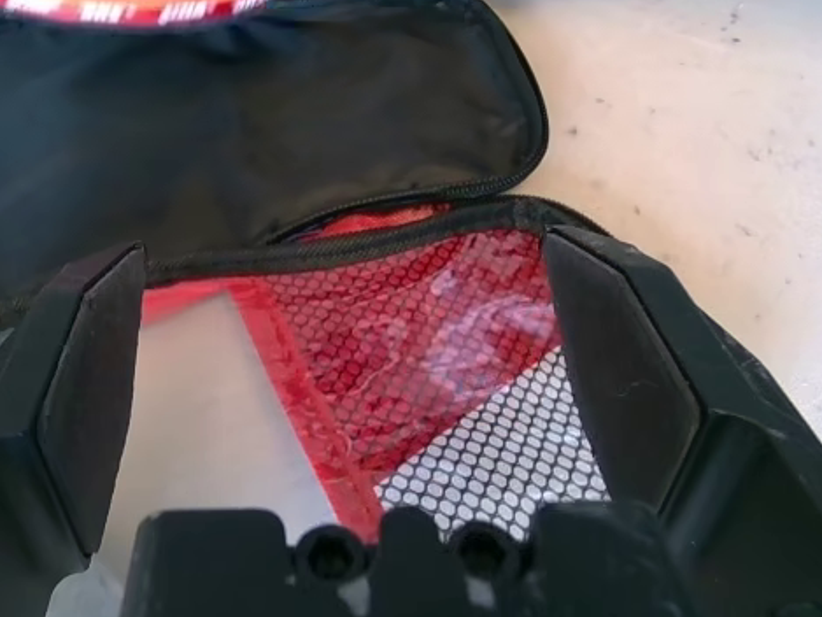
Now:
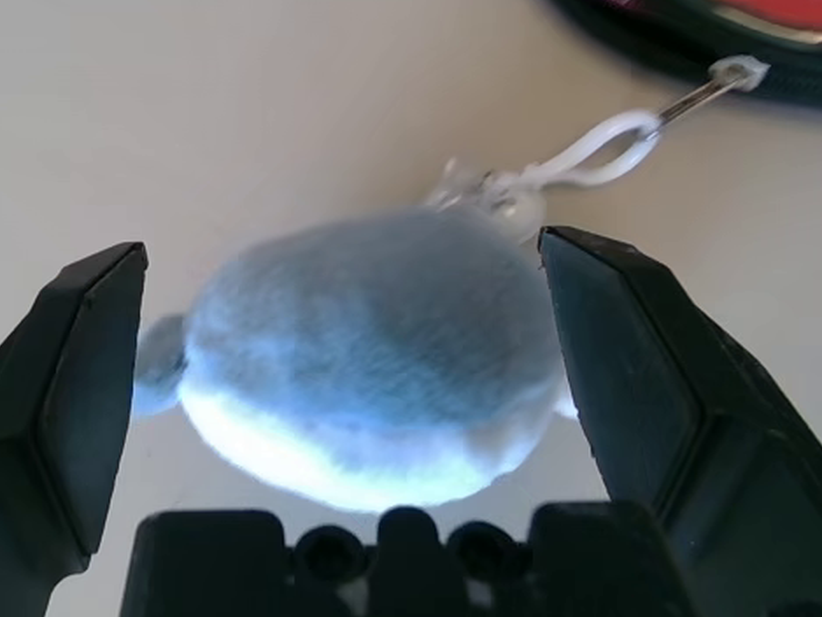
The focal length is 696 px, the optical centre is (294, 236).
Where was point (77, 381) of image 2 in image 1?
on the gripper
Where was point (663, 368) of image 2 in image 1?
on the gripper
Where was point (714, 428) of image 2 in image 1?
on the gripper
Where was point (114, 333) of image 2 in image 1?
on the gripper
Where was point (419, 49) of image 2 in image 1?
hidden
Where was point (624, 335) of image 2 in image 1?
on the gripper
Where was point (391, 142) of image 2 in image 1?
hidden
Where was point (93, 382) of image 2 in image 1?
on the gripper
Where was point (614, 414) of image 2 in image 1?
on the gripper
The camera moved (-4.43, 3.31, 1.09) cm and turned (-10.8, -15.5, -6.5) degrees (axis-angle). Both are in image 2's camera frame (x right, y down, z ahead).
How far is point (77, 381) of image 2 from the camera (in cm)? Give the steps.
Same point in image 1: it moves with the camera, so can't triangulate
Estimated depth ~ 9.3 cm
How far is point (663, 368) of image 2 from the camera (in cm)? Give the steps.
Same point in image 1: it moves with the camera, so can't triangulate
Estimated depth ~ 8.3 cm
